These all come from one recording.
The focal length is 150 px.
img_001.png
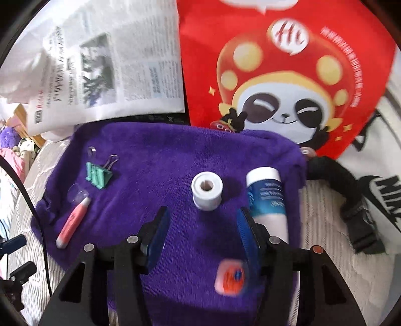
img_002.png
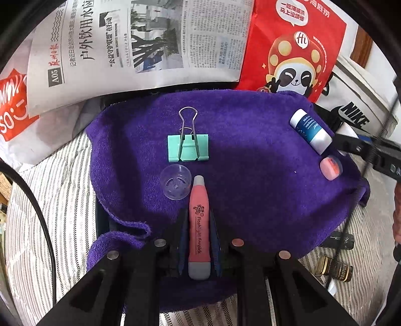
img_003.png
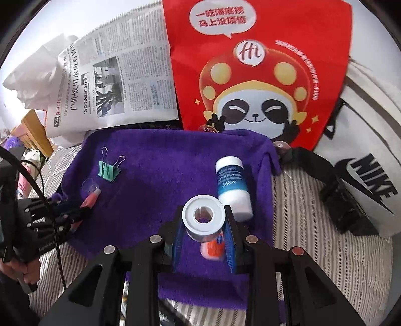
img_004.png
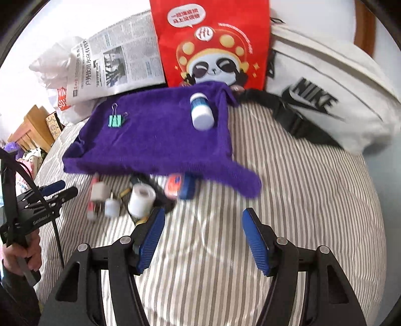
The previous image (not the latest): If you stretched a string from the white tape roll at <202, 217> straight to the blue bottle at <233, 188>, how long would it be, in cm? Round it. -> 7cm.
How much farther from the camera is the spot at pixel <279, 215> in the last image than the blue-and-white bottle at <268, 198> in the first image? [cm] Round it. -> 4cm.
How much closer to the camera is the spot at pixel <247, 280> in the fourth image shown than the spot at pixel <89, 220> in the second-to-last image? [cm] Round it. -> 4cm.
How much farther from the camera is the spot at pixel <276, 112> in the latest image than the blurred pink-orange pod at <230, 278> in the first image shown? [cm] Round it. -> 15cm.
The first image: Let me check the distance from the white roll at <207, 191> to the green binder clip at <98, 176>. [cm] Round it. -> 14cm.
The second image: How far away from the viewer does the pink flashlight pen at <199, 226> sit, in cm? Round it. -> 11cm.
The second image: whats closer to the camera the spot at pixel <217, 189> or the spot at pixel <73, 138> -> The spot at pixel <217, 189>.
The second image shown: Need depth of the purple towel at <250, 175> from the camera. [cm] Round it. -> 15cm.
